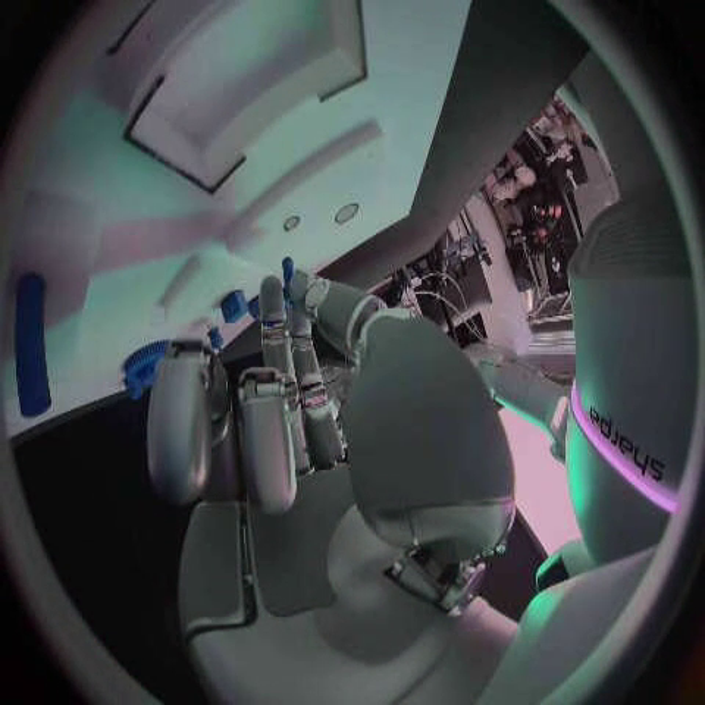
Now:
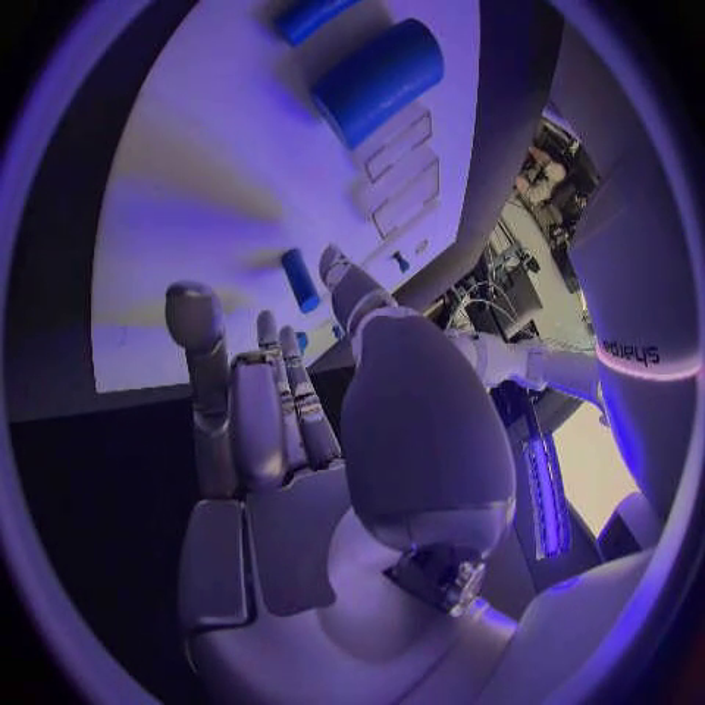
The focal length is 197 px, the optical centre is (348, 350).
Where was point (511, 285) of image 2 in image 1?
[464, 274]
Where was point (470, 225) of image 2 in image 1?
[433, 198]
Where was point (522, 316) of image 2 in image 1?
[470, 307]
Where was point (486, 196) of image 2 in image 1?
[464, 161]
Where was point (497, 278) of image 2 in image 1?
[450, 264]
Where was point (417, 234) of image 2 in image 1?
[336, 190]
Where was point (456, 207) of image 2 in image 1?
[415, 160]
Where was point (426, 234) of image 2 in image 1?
[357, 194]
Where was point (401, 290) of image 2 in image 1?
[326, 272]
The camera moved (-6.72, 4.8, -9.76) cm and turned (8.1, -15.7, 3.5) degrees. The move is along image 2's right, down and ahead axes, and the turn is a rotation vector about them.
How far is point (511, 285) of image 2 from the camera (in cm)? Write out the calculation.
In image 1: (464, 274)
Lens distortion: too large to triangulate
Estimated depth ≈ 120.0 cm
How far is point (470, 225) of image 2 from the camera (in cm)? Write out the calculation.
In image 1: (433, 198)
Lens distortion: too large to triangulate
Estimated depth ≈ 30.3 cm
